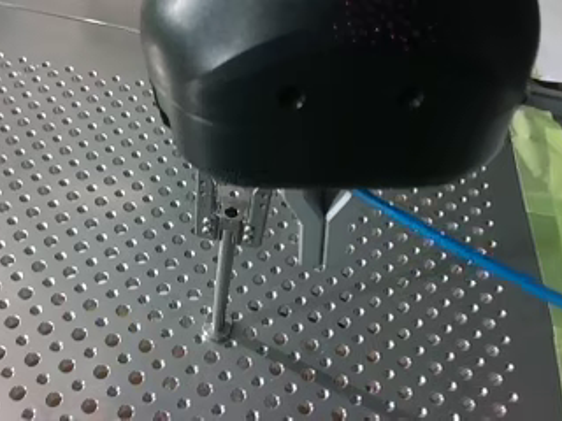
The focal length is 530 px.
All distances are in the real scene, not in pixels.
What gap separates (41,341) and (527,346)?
1.018 feet

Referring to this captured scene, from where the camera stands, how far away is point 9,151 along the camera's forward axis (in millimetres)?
396

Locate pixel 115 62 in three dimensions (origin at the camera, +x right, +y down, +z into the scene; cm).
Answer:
(-14.5, -13.0, 47.4)

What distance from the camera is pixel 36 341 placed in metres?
0.313

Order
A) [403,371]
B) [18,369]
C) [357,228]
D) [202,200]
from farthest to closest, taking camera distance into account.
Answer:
[357,228] → [403,371] → [18,369] → [202,200]

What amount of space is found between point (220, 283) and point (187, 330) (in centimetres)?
6.3

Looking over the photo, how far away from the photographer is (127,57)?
48.0cm

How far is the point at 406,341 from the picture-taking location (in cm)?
34.6

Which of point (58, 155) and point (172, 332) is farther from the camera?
point (58, 155)

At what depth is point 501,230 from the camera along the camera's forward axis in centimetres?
41.7

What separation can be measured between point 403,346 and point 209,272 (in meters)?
0.136

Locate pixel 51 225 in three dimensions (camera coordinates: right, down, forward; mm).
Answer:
(-155, 10, 363)

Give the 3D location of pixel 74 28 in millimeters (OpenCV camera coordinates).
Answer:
(-187, -165, 493)

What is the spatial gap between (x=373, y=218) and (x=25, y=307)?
0.246 metres

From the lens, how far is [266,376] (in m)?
0.319

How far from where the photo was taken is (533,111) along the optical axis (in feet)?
1.677

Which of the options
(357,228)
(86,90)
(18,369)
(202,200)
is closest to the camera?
(202,200)

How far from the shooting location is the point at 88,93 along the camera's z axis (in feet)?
1.459

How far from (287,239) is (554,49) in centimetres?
40.9

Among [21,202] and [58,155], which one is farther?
[58,155]

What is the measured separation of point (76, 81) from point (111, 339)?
0.784 feet

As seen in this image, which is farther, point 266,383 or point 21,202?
point 21,202

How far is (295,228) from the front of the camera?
0.390 meters
